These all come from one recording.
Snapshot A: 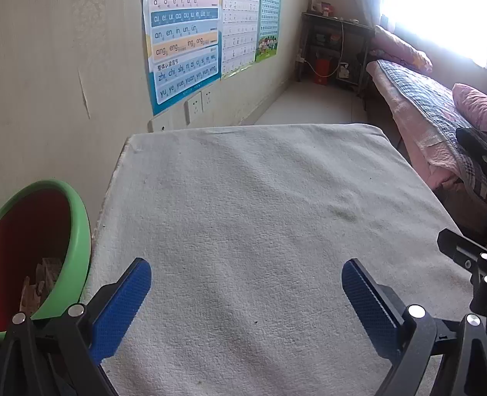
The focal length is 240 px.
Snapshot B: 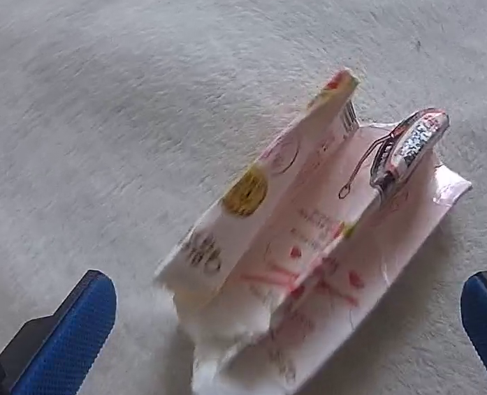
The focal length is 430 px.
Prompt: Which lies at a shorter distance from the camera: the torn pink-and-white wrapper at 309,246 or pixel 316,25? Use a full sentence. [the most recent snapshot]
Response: The nearer to the camera, of the torn pink-and-white wrapper at 309,246 and pixel 316,25, is the torn pink-and-white wrapper at 309,246.

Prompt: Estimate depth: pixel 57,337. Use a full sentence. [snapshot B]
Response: The distance between the lens and pixel 57,337 is 84 mm.

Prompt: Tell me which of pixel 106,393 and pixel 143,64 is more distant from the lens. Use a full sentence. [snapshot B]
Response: Of pixel 106,393 and pixel 143,64, the one with the larger depth is pixel 143,64.

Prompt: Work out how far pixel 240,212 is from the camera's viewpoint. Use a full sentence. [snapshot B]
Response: The depth of pixel 240,212 is 117 mm.

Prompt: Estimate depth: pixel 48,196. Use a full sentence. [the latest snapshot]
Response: The distance between the lens and pixel 48,196 is 155 mm.

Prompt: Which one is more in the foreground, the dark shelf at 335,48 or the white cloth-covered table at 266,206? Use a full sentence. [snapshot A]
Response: Looking at the dark shelf at 335,48 and the white cloth-covered table at 266,206, what sits nearer the lens is the white cloth-covered table.

